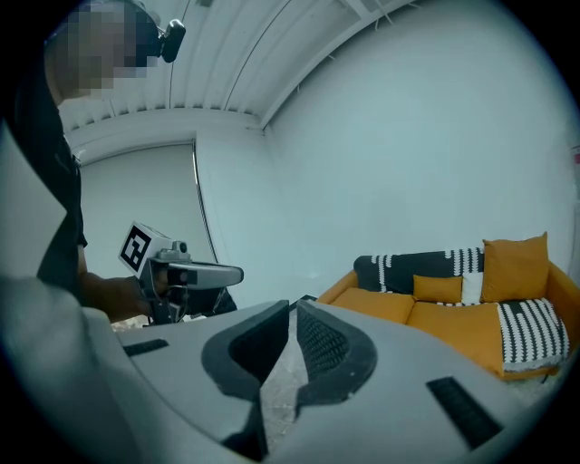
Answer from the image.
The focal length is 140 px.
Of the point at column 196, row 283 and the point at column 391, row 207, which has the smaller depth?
The point at column 196, row 283.
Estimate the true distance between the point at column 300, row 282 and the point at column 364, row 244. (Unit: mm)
1047 mm.
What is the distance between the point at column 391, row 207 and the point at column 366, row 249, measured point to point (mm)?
441 mm.
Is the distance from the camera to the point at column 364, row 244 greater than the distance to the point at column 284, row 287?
No.
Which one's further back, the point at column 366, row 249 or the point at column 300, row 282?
The point at column 300, row 282.
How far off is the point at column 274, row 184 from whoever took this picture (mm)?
1840 mm.
